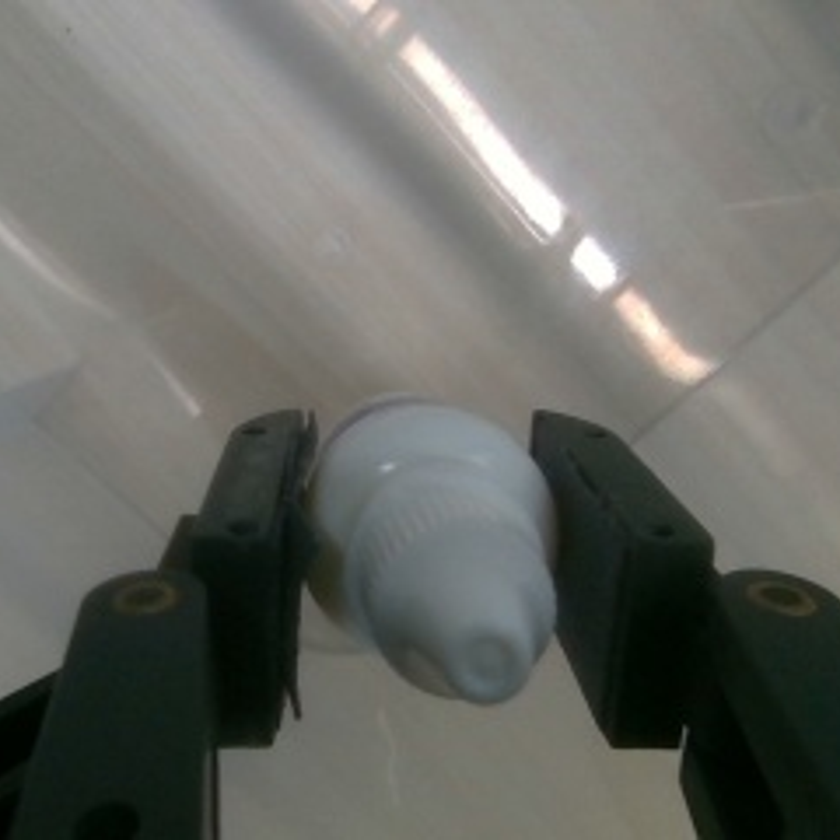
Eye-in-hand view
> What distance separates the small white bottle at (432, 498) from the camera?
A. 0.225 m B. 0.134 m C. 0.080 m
C. 0.080 m
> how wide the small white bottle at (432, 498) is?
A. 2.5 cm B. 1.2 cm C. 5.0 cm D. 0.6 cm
A. 2.5 cm
